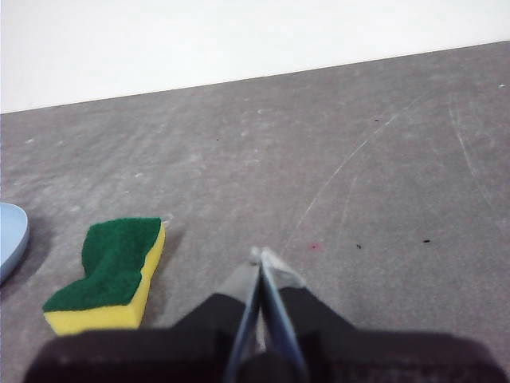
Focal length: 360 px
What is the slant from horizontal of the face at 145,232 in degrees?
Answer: about 28°
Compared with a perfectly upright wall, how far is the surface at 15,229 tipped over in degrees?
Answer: about 52°
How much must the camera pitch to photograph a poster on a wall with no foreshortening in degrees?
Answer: about 33°
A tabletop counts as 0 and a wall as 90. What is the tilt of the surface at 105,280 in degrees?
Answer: about 21°
